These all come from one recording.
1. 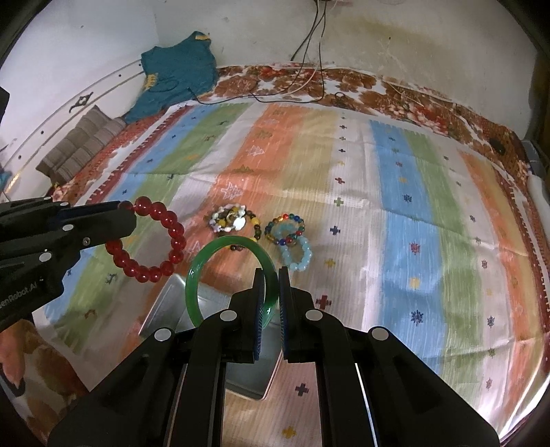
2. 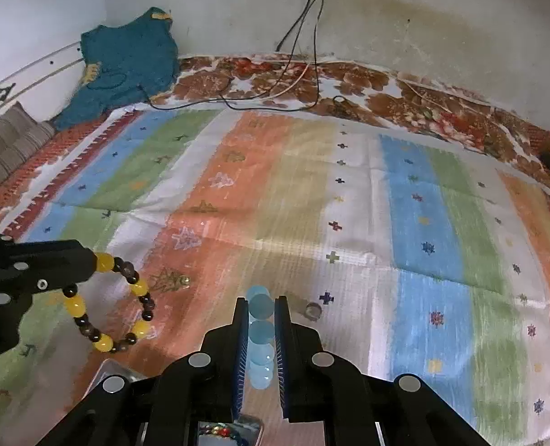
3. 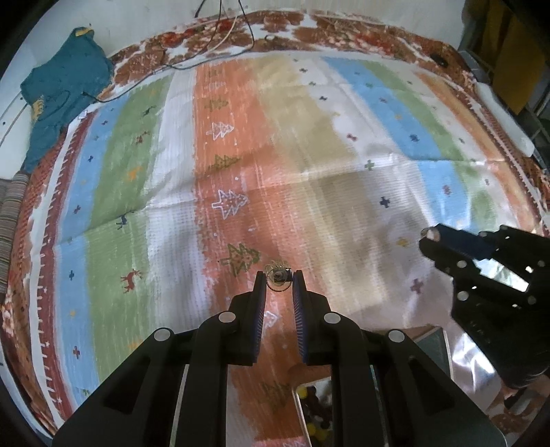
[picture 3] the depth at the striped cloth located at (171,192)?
Around 24.0 cm
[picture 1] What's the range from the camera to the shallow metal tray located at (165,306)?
Around 20.4 cm
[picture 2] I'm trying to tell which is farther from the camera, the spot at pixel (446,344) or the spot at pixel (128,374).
The spot at pixel (446,344)
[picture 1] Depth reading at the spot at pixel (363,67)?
Around 67.9 cm
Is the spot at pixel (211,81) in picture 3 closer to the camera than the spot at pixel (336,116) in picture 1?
Yes
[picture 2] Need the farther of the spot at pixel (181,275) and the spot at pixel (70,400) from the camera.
The spot at pixel (181,275)
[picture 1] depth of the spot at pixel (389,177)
Around 38.4 cm
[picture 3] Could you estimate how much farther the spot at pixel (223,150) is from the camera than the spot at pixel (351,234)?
Around 4.2 cm
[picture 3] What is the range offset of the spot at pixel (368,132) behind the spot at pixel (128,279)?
Around 9.7 cm
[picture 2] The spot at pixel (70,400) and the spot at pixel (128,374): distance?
Around 9.8 cm
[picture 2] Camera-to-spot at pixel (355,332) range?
Around 26.9 cm
